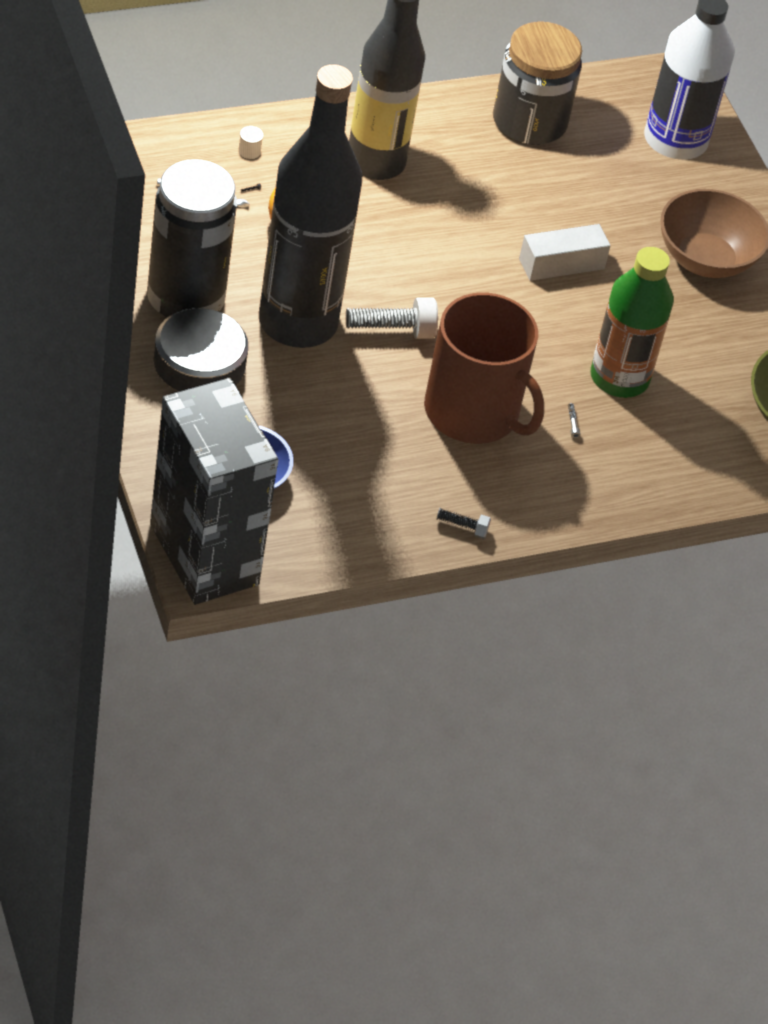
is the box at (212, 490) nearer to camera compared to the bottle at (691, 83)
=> yes
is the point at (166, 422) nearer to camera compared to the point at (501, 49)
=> yes
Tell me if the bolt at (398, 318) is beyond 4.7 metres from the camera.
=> no
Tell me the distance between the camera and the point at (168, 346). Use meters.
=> 2.58 metres
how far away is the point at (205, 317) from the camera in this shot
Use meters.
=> 2.61 metres
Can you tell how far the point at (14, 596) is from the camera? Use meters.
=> 2.68 metres
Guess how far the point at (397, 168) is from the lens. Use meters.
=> 2.80 metres
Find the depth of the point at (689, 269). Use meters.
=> 2.75 metres
